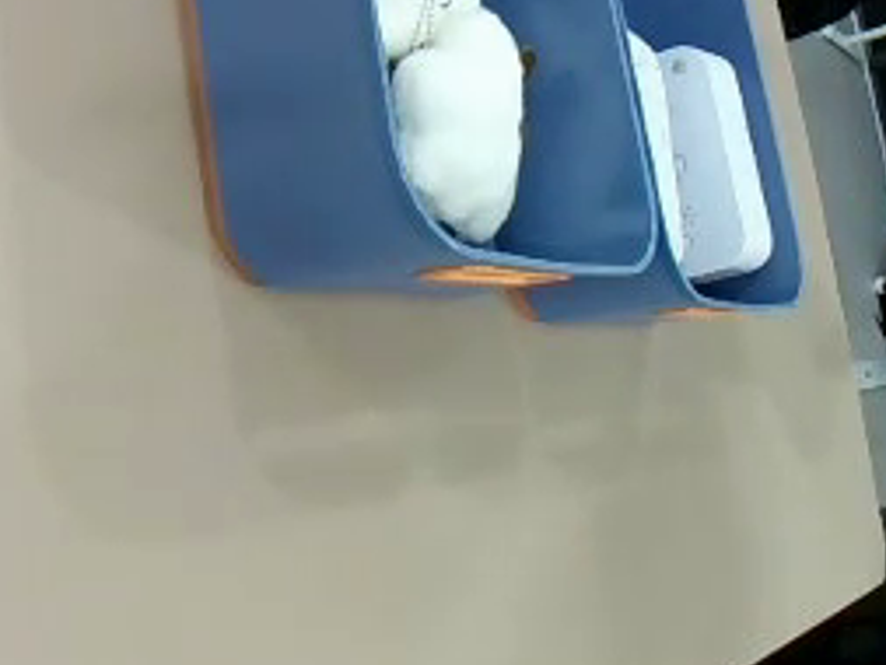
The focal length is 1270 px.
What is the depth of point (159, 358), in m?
0.43
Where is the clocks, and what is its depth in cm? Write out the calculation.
Pixel: (705, 166)
Endpoints: (706, 50), (729, 273)
Apparent span = √((729 - 706)² + (273 - 50)²) = 224 px
Real span ≈ 13.4 cm
Distance = focal length × real span / apparent span = 1270 × 13.4 / 224 = 76.0 cm
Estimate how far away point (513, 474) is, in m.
0.62
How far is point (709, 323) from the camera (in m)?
0.85
